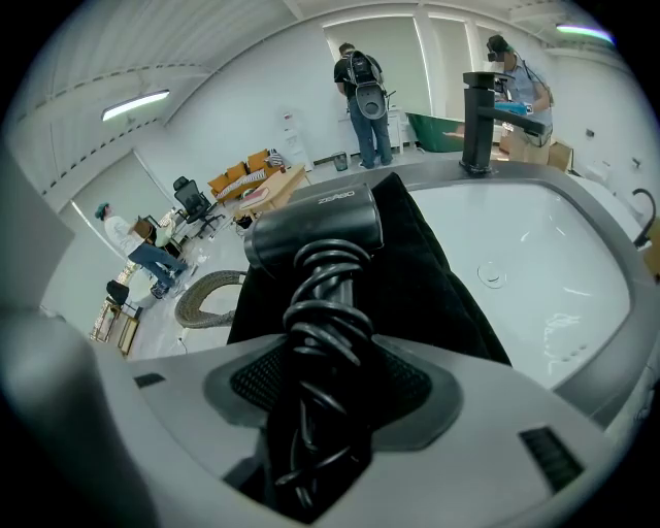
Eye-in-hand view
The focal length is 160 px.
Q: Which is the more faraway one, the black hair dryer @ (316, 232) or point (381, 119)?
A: point (381, 119)
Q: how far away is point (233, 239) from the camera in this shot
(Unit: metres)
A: 2.082
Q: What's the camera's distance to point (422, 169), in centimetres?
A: 26.5
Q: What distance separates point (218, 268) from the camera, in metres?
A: 1.768
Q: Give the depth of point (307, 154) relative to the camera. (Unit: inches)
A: 109.1
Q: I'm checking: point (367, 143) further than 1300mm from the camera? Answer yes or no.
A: yes
